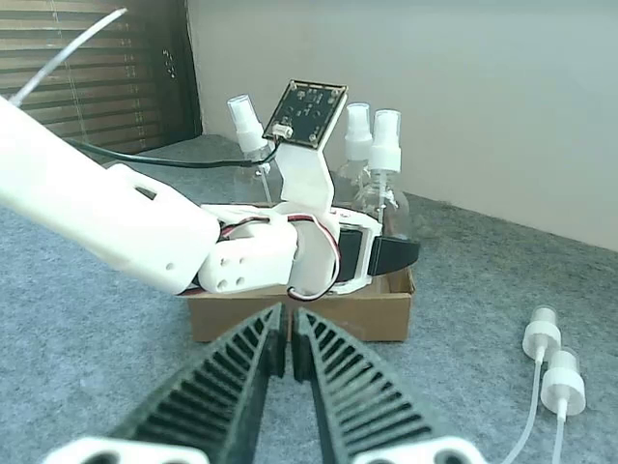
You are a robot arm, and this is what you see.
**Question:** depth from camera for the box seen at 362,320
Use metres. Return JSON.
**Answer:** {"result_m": 0.299}

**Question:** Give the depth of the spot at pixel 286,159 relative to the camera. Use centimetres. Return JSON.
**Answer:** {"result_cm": 23.2}

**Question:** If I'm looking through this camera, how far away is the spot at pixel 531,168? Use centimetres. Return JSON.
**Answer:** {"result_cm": 43.9}

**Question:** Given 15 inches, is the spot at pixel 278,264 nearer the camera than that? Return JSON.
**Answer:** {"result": true}

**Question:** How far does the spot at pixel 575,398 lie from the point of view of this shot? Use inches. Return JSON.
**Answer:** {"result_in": 9.8}

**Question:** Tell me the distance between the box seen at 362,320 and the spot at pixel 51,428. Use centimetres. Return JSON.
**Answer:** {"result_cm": 19.8}

